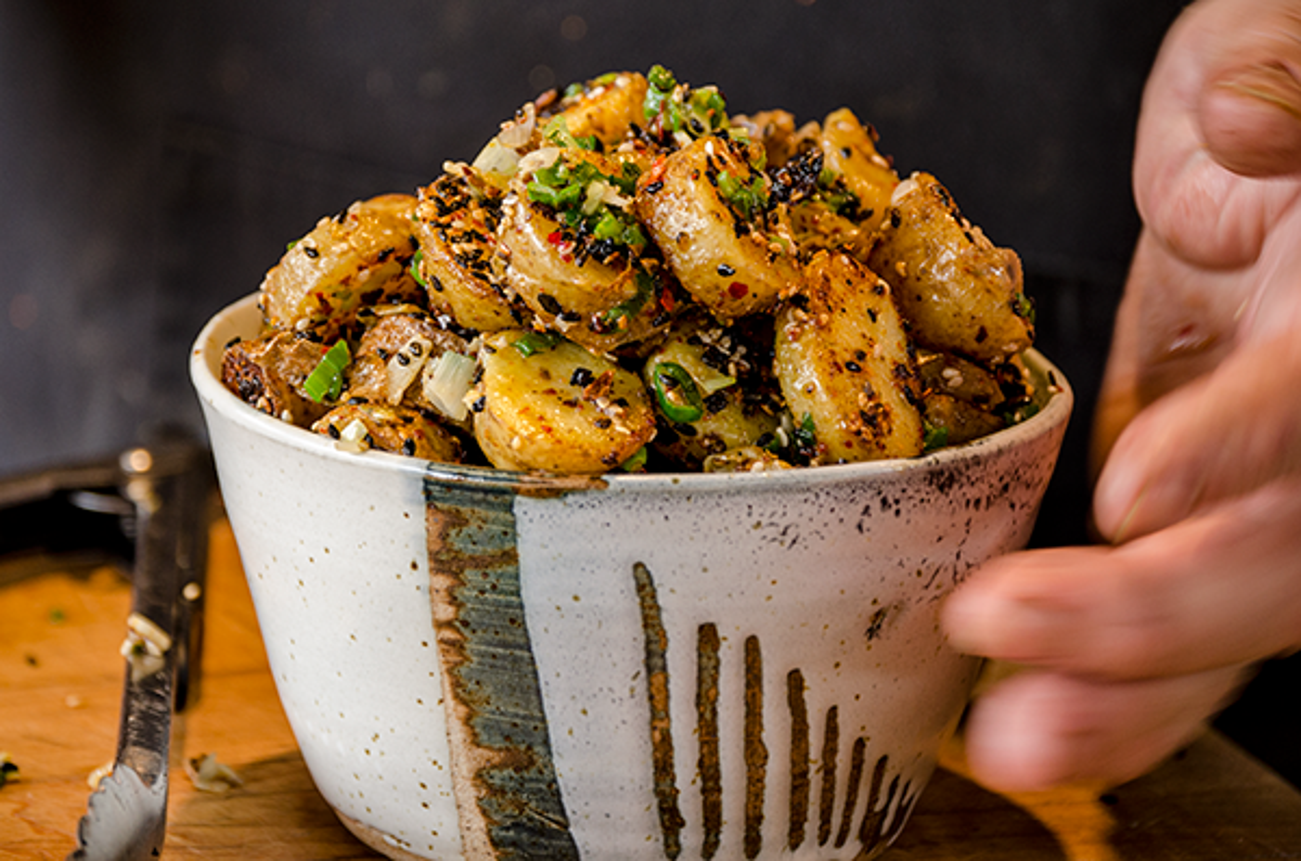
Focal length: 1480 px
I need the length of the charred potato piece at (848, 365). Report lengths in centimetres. Approximately 3.7 cm
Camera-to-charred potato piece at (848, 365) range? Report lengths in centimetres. Approximately 25.8 cm
